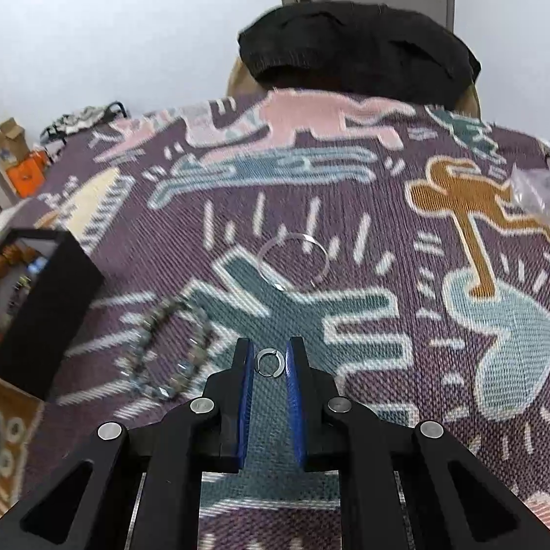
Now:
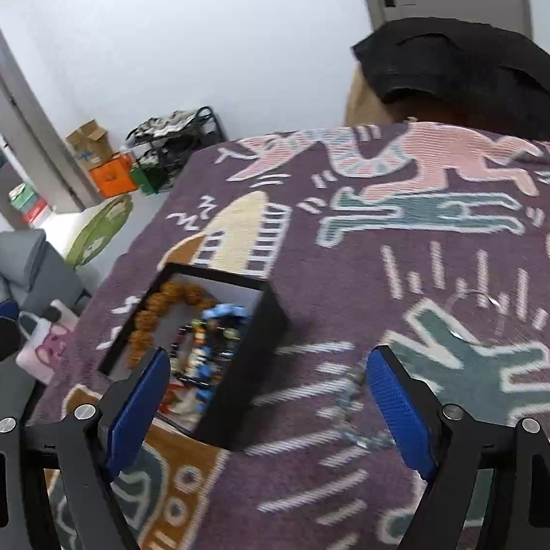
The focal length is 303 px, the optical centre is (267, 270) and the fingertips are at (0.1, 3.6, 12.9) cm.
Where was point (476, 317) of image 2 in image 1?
[295, 262]
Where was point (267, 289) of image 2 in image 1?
[66, 240]
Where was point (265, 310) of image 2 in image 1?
[65, 261]
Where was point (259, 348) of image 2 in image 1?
[63, 299]
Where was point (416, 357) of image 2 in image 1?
[216, 303]
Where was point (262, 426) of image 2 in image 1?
[71, 377]
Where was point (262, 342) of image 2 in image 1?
[65, 293]
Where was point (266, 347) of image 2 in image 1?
[76, 299]
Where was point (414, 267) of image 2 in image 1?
[233, 219]
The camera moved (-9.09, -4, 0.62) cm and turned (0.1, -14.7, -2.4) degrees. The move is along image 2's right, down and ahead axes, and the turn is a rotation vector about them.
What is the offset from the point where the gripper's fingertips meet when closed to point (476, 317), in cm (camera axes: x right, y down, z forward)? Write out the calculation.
Same point in image 1: (295, 262)
Lens distortion: too large to triangulate
Depth by eye ≈ 19.4 cm
Right of the camera ≈ 16.4 cm
Down from the camera ≈ 3.6 cm
From the fingertips = (right, down, depth) - fingertips = (16.4, 3.6, 19.4) - (0.1, 3.6, 12.9) = (16.3, 0.0, 6.5) cm
Between the fingers? no
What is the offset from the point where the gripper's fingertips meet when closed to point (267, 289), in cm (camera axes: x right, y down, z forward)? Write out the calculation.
Same point in image 1: (66, 240)
Lens distortion: too large to triangulate
Depth by eye ≈ 20.2 cm
Right of the camera = (x - centre x) · depth / focal length = (267 - 267) · 20.2 / 303 = 0.0 cm
Down from the camera = (y - centre y) · depth / focal length = (289 - 270) · 20.2 / 303 = 1.3 cm
From the fingertips = (right, down, depth) - fingertips = (0.0, 1.3, 20.2) - (0.1, 3.6, 12.9) = (-0.1, -2.3, 7.3) cm
Between the fingers? no
